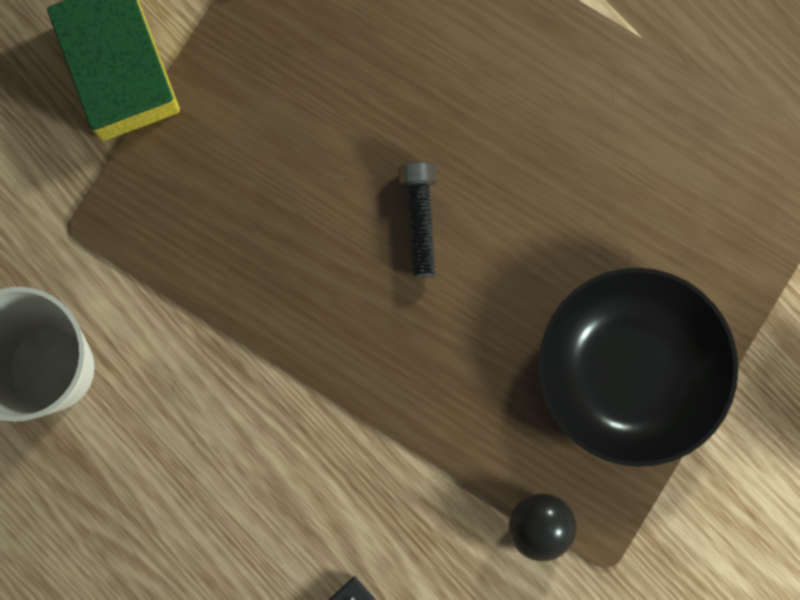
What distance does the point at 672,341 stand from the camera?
3.673 ft

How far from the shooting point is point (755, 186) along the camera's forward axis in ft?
3.728

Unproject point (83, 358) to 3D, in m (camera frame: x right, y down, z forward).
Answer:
(-0.188, 0.035, 1.030)

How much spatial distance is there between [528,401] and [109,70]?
0.343m

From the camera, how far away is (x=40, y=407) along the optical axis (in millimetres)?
1107

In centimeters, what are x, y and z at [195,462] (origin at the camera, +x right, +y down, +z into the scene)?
(-13.2, 10.5, 111.9)

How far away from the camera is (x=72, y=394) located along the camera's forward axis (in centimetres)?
104.5

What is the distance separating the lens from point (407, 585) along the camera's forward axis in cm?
110.8

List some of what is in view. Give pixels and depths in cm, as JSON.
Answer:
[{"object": "ball", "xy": [542, 527], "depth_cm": 106.7}, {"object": "bowl", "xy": [638, 367], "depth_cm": 111.8}]

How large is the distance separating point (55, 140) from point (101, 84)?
62 mm

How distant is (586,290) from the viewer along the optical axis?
1.100m

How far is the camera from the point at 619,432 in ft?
3.635

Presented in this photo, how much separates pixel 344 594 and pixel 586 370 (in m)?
0.211

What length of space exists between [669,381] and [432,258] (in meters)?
0.172

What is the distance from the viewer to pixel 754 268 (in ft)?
3.705
